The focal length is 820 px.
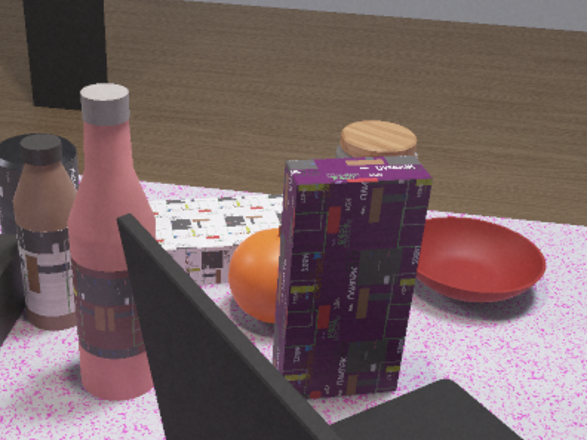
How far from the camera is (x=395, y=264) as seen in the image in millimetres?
573

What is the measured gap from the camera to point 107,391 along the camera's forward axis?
23.52 inches

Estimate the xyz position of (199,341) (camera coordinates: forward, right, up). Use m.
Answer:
(0.357, -0.041, -0.053)

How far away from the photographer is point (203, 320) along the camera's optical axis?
1.116ft

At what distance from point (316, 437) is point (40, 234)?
1.328 feet

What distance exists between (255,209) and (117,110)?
0.296 m

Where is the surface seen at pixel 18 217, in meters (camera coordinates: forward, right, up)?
(0.625, -0.213, 0.002)

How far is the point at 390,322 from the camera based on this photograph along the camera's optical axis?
59.8 centimetres

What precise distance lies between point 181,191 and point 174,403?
48.2 centimetres

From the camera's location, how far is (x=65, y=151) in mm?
716

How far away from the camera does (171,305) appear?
0.375 meters

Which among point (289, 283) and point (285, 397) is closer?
point (285, 397)

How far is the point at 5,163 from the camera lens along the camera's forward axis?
692 millimetres

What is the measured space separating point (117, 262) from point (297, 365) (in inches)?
6.05

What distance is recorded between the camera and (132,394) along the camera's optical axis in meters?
0.603
